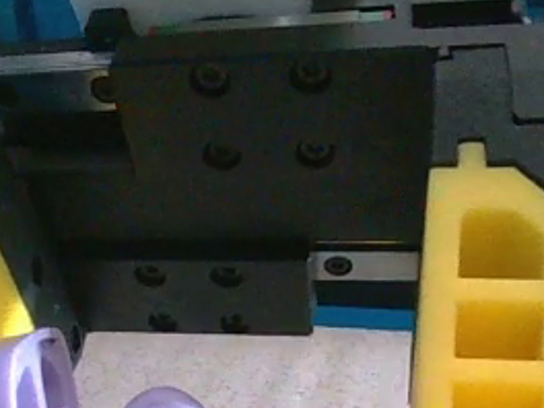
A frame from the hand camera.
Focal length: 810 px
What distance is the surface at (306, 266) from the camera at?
Approximately 0.155 m.
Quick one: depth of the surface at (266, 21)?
Looks like 0.140 m.
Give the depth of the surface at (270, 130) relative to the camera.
0.138 m or so.
